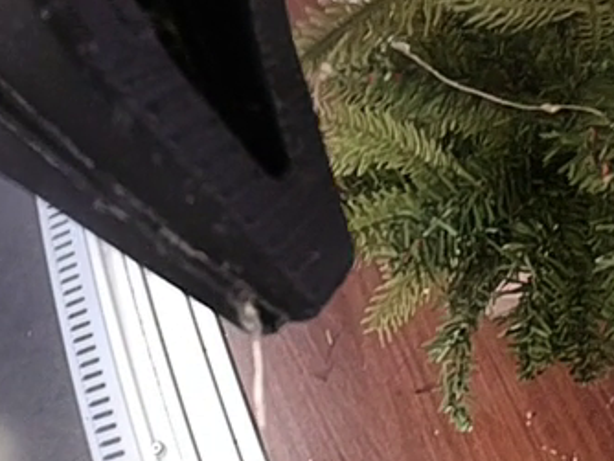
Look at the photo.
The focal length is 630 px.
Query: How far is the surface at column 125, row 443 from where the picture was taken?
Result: Roughly 17.4 in.
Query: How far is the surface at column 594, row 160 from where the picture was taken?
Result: Roughly 9.2 in.
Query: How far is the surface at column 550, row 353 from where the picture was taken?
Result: Roughly 8.4 in.
